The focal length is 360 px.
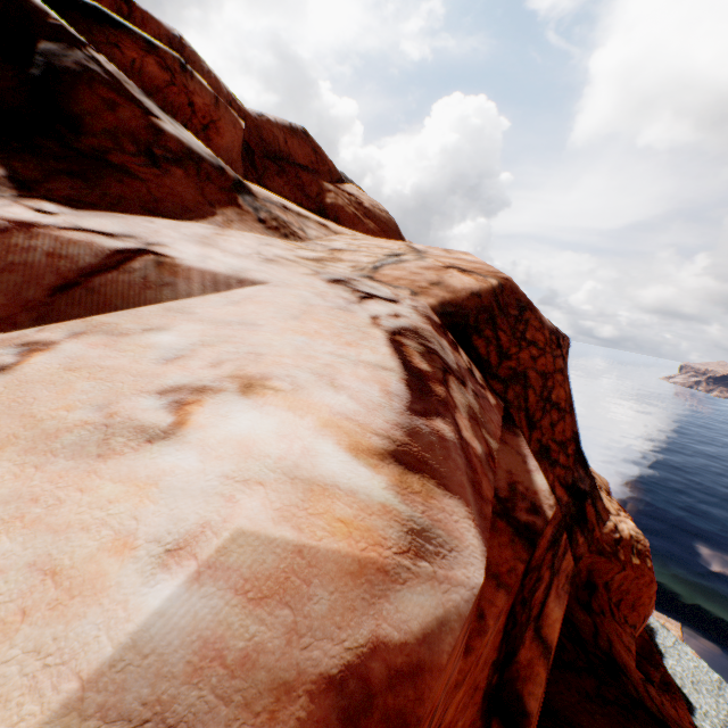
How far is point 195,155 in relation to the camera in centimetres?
795

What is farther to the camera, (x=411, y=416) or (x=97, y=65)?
(x=97, y=65)

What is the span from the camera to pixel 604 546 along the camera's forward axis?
40.4 feet

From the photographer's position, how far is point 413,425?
290cm

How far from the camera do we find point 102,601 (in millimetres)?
1430

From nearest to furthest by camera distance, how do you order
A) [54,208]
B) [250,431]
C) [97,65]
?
1. [250,431]
2. [54,208]
3. [97,65]

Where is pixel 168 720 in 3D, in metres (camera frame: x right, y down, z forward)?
(-0.66, 1.21, 1.24)

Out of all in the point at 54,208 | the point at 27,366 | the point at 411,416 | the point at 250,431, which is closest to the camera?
the point at 250,431

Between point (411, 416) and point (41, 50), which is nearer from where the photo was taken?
point (411, 416)

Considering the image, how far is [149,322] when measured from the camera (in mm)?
4059

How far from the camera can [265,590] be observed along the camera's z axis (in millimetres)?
1561

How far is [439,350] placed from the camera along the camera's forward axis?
4.66m

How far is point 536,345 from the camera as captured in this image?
7258 mm

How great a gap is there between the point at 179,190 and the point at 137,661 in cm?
801

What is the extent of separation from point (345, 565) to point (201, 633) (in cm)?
63

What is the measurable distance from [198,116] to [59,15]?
3.63 meters

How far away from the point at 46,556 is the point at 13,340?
3072mm

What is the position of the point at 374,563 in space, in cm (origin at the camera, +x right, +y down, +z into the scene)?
(5, 98, 178)

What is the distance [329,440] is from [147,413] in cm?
128

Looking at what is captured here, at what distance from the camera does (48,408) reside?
8.62ft

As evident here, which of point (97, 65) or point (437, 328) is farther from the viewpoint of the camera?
point (97, 65)

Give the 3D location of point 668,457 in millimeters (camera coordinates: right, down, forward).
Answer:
(60919, 18788, 72875)

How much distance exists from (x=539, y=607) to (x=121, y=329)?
6.31 meters
